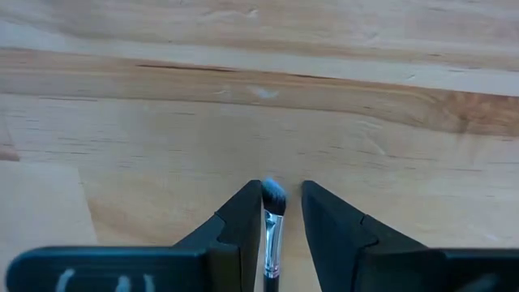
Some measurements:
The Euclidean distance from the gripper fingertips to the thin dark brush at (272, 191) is 0.6 centimeters.
